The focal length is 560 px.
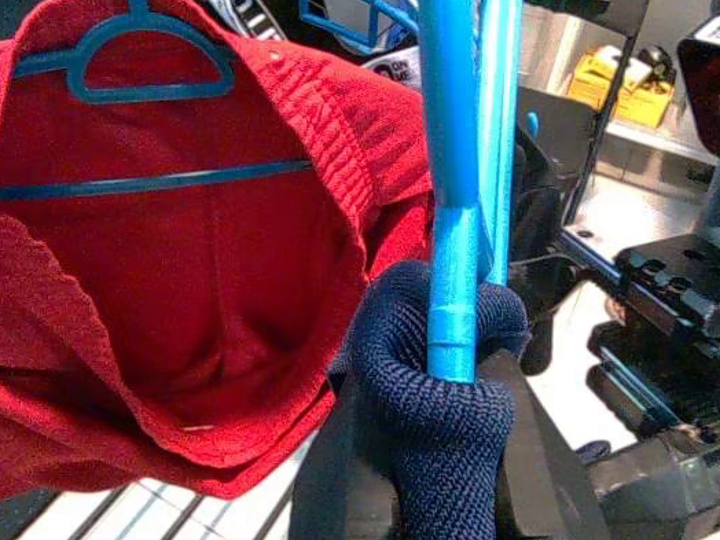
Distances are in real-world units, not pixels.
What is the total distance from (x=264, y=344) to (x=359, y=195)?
0.15 meters

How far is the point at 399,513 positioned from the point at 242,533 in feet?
2.98

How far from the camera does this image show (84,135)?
0.27m

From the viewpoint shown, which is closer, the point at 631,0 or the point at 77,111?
the point at 77,111

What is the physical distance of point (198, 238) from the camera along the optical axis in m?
0.32

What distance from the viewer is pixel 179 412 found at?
0.39 metres

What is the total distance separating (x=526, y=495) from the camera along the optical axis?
0.06m

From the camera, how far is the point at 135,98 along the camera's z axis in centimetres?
26.5

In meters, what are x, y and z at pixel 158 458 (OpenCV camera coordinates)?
(-0.126, 0.118, 0.355)

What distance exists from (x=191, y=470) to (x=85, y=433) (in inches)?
2.88

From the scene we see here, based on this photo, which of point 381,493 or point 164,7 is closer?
point 381,493

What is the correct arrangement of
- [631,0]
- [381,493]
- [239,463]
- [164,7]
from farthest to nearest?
[631,0]
[239,463]
[164,7]
[381,493]

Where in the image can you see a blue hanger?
(454, 147)

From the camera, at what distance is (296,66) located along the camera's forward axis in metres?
0.25

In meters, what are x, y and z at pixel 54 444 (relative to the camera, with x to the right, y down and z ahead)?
(-0.180, 0.103, 0.334)

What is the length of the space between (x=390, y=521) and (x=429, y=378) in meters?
0.02

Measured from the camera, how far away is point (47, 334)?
293 millimetres

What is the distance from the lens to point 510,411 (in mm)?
66
